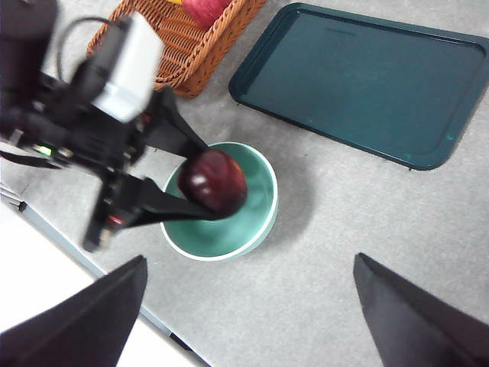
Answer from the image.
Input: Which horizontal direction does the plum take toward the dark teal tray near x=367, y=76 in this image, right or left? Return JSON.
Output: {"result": "right"}
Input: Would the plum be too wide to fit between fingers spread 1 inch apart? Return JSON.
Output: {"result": true}
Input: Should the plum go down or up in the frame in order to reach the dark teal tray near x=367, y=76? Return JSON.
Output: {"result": "up"}
